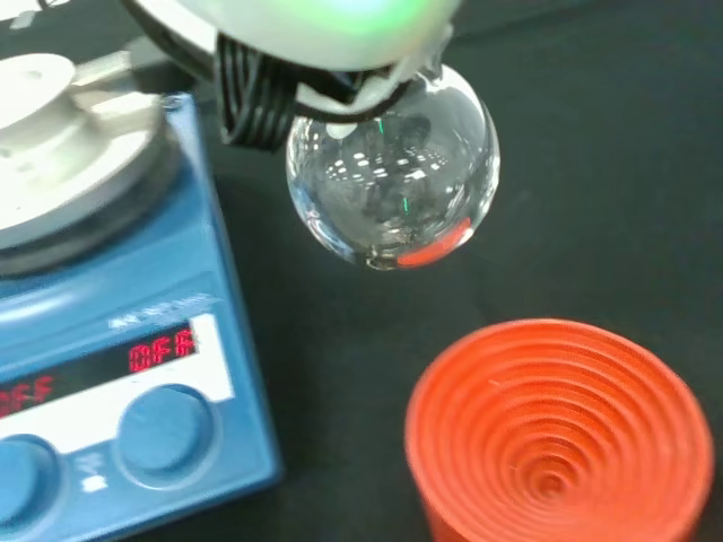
| the spot at pixel (122, 195) depth from viewpoint (centimetres) | 33.0 |
| the spot at pixel (200, 403) depth from viewpoint (centimetres) | 26.4 |
| the spot at pixel (219, 468) depth from viewpoint (centimetres) | 25.2 |
| the spot at pixel (106, 439) depth from viewpoint (centimetres) | 26.6 |
| the spot at pixel (490, 382) depth from viewpoint (centimetres) | 26.1 |
